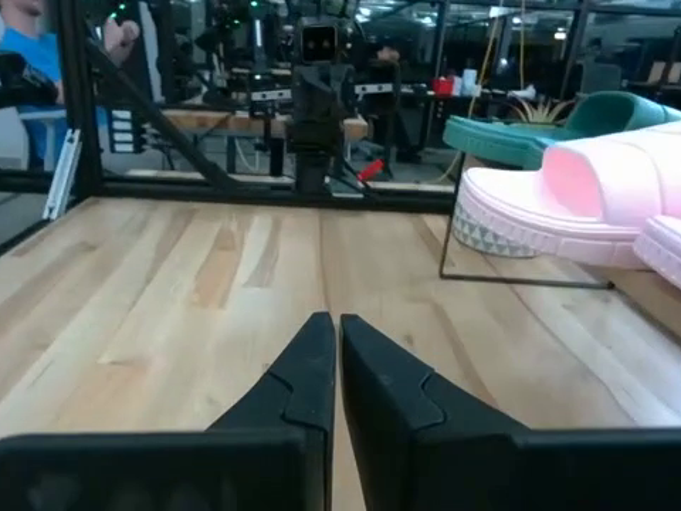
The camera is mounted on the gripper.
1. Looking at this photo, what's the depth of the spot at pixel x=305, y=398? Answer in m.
0.066
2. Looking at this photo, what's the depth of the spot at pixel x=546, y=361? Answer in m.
0.410
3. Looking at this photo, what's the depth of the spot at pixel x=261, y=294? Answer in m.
0.471
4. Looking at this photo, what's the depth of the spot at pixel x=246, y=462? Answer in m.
0.035
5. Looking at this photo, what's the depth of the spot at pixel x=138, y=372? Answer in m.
0.342
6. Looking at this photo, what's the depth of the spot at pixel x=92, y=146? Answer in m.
0.690
